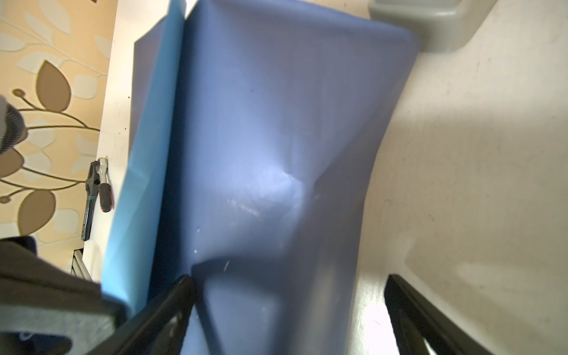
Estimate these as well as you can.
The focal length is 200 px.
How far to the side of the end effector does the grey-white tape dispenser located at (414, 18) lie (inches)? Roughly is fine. 2 inches right, more or less.
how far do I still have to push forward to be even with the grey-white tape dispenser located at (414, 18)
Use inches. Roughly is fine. 2 inches or so.
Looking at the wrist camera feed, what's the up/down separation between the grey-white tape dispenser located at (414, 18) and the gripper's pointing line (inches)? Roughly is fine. Roughly 4 inches up.
